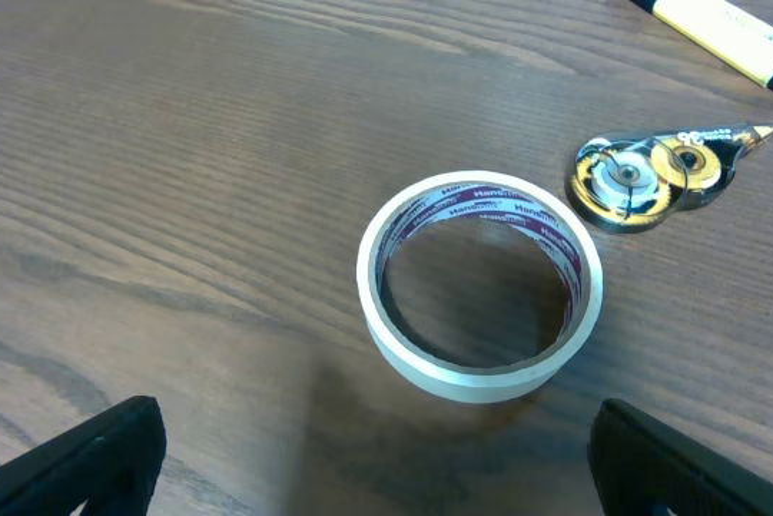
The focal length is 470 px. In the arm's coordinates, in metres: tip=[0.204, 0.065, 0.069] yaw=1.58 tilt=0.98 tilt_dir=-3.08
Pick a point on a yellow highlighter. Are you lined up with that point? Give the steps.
Yellow highlighter: at (767, 56)
Going straight down, the gripper lands at: (388, 466)
Error right in the picture ≈ 0.192 m
Error up in the picture ≈ 0.183 m
Picture right, in the arm's axes = (cos(yaw), sin(yaw)) = (cos(1.58), sin(1.58)) = (-0.009, 1.000)
Picture up, in the arm's axes = (-sin(yaw), cos(yaw)) = (-1.000, -0.009)
Move = error right × picture right + error up × picture up = 0.192 × (-0.009, 1.000) + 0.183 × (-1.000, -0.009) = (-0.185, 0.190) m
Target = tip + move = (0.204, 0.065) + (-0.185, 0.190) = (0.019, 0.255) m
Length of the move = √((-0.185)² + 0.190²) = 0.265 m
Lined up (within 0.02 m)? 0.265 ≥ 0.02, so no
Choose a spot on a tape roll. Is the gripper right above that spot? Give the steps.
Tape roll: at (478, 194)
Going straight down, the gripper lands at: (388, 466)
Error right in the picture ≈ 0.040 m
Error up in the picture ≈ 0.104 m
Picture right, in the arm's axes = (cos(yaw), sin(yaw)) = (cos(1.58), sin(1.58)) = (-0.009, 1.000)
Picture up, in the arm's axes = (-sin(yaw), cos(yaw)) = (-1.000, -0.009)
Move = error right × picture right + error up × picture up = 0.040 × (-0.009, 1.000) + 0.104 × (-1.000, -0.009) = (-0.104, 0.039) m
Target = tip + move = (0.204, 0.065) + (-0.104, 0.039) = (0.100, 0.104) m
Length of the move = √((-0.104)² + 0.039²) = 0.111 m
Lined up (within 0.02 m)? 0.111 ≥ 0.02, so no
